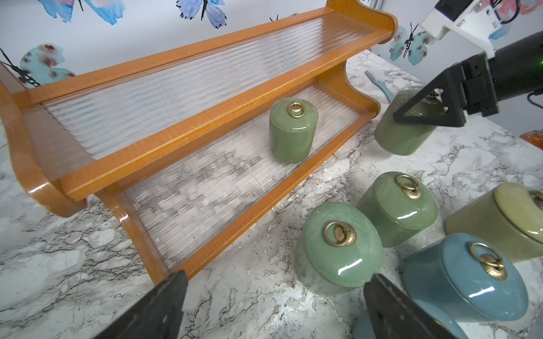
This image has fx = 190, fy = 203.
Starting from the current fingertip position, how should the arm move in the gripper frame to reach the sage green canister at x=402, y=138 in mm? Use signs: + is right and down and forward.
=> [194, -2, 216]
